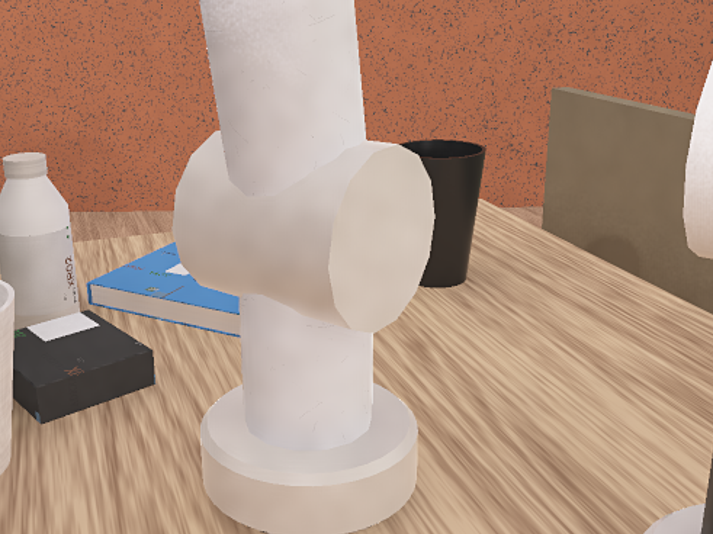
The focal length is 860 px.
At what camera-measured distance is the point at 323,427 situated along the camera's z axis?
40.5 centimetres

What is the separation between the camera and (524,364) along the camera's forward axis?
57.6cm

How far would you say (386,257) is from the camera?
0.383m

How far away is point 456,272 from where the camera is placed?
70.5 cm

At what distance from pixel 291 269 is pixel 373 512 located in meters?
0.126

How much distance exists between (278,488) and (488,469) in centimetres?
12.6

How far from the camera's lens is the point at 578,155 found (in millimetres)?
935

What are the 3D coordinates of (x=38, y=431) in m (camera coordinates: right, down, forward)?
(-0.184, 0.096, 0.486)

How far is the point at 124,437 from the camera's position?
0.482 meters

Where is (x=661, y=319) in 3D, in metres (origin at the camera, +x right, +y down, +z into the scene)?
(0.218, 0.038, 0.648)

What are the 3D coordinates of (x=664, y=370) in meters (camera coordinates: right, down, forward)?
(0.194, 0.066, 0.571)

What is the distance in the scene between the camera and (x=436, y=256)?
69.4cm

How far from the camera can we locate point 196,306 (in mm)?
623

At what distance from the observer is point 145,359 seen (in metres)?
0.532
